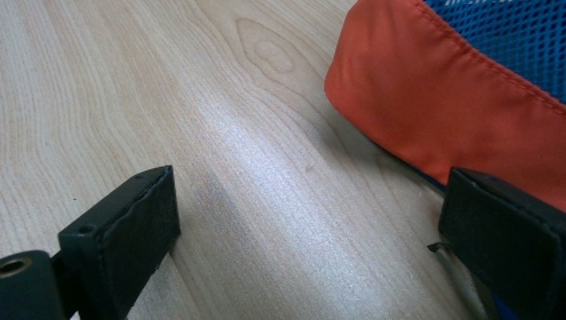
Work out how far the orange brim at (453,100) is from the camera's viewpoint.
0.086 metres
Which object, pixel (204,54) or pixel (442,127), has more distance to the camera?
pixel (204,54)
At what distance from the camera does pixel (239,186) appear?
0.105 metres
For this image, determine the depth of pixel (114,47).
0.139 metres
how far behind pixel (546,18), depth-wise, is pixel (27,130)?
0.046 metres
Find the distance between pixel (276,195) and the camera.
0.103 metres
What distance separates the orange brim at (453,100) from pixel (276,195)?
0.063 metres
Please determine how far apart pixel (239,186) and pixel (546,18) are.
0.098 metres
